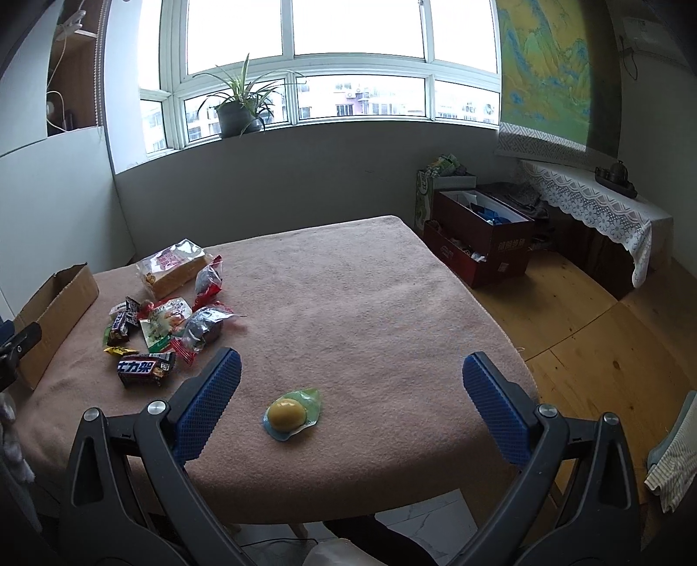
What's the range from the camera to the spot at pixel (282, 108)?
1318 millimeters
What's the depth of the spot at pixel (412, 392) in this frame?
200 millimeters
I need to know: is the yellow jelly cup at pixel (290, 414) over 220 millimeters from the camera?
no
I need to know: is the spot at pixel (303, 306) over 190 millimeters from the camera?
yes
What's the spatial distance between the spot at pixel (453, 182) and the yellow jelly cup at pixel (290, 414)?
896 millimeters
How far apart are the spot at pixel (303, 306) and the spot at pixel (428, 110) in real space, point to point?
1730 millimeters
